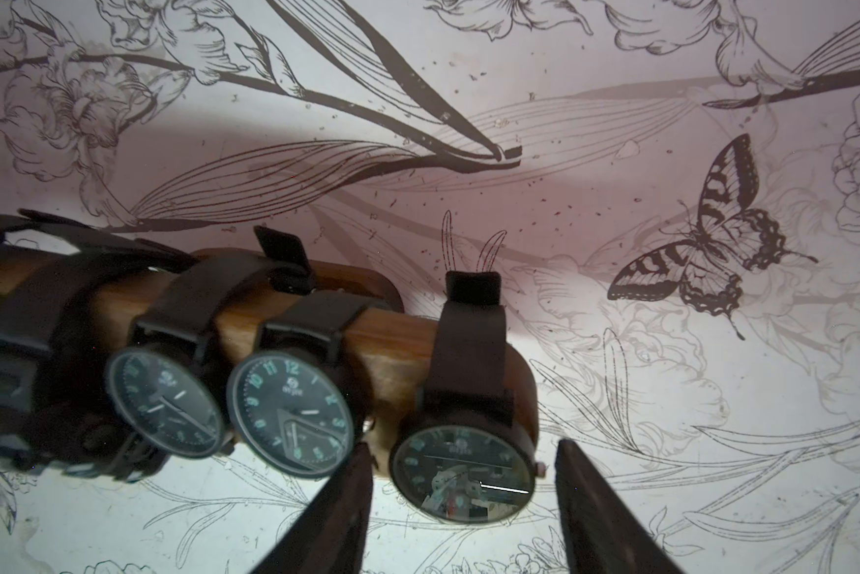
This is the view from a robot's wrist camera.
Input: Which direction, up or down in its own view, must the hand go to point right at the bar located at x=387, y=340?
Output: Up
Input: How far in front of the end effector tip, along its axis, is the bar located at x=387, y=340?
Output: 1.3 centimeters
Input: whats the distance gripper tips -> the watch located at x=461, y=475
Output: 0.5 centimeters
